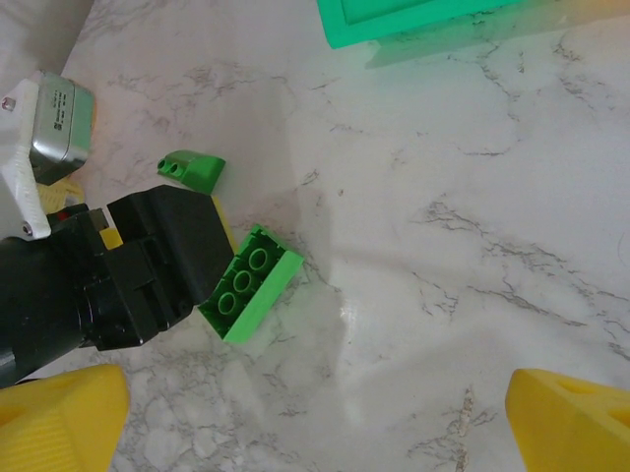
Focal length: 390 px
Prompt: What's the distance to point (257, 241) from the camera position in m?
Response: 0.232

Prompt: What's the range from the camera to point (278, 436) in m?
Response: 0.208

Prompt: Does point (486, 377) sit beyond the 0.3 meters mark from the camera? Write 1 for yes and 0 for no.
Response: 0

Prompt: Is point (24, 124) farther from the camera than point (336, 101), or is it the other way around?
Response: point (336, 101)

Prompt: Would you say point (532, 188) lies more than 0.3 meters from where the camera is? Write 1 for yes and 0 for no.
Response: 0

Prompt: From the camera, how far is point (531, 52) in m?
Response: 0.202

